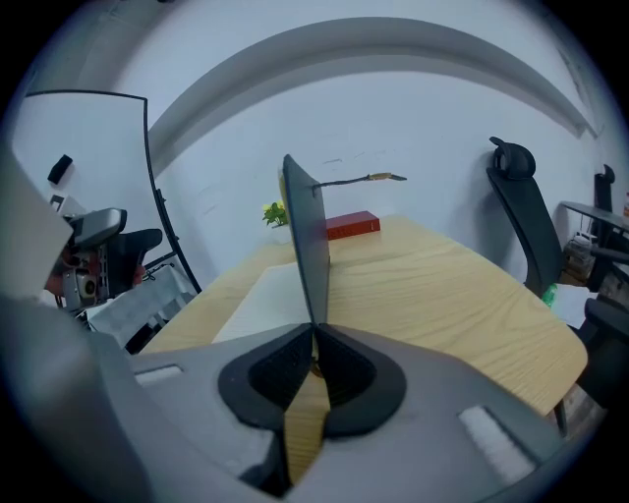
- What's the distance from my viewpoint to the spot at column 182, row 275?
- 0.794 m
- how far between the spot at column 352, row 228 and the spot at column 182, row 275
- 1.087 m
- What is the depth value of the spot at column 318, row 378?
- 0.111 m
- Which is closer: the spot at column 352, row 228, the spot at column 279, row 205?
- the spot at column 352, row 228
